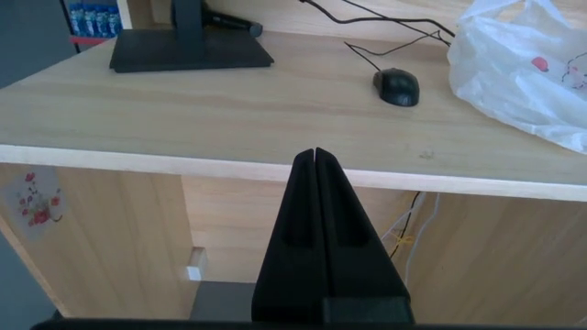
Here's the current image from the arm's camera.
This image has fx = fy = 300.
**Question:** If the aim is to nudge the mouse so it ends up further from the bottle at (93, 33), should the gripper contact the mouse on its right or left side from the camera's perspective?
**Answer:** Left.

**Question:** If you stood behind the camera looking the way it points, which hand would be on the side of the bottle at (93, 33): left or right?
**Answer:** Left.

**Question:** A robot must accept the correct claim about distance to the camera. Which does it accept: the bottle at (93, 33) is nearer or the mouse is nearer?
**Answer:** The mouse is nearer.

